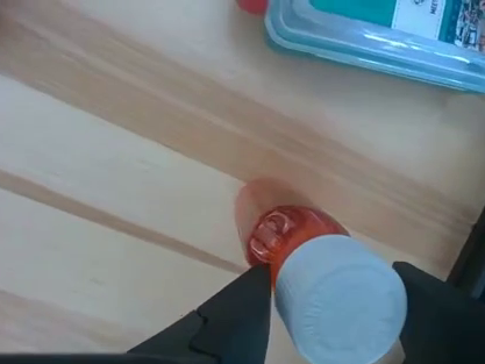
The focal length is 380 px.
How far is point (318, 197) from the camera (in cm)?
19.3
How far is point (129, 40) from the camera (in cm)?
15.8
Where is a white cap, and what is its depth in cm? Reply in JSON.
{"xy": [318, 273], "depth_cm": 8.6}
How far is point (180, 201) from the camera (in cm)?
17.8
